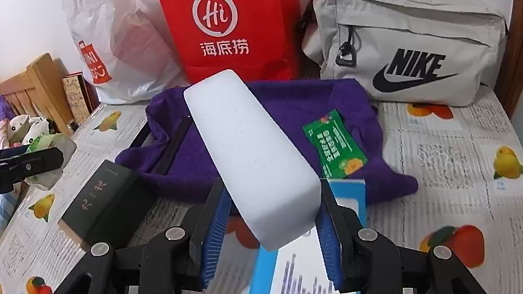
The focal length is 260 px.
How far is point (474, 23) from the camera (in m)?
0.290
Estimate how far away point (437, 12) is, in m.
0.305
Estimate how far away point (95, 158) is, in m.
0.402
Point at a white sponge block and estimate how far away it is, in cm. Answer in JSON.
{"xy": [274, 187], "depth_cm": 9.6}
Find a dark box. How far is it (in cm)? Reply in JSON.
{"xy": [115, 200], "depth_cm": 24.9}
